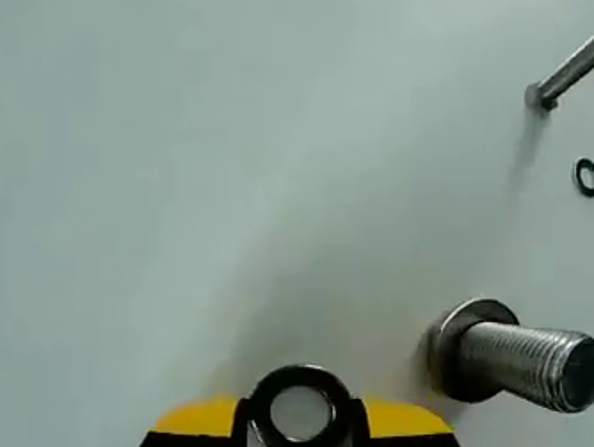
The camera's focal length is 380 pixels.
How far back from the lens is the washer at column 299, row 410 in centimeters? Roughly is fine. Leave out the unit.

12

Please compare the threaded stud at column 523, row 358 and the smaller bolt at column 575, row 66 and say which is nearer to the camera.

threaded stud

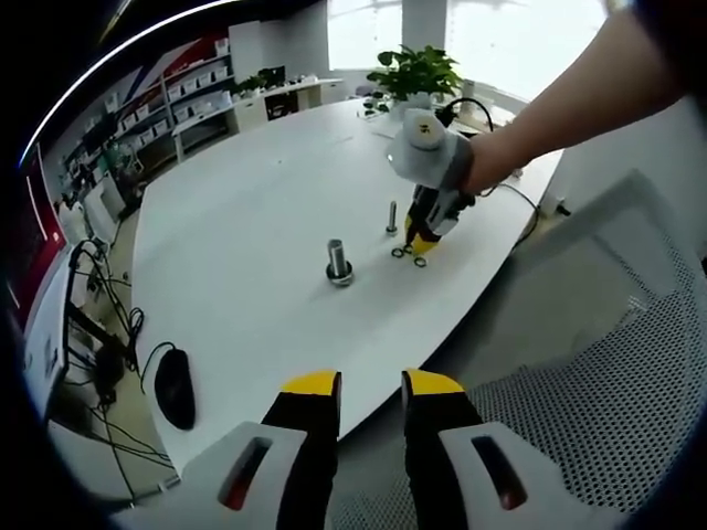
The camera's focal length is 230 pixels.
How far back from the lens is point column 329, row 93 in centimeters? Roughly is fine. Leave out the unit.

269

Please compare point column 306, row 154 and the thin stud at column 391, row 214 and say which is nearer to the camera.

thin stud at column 391, row 214

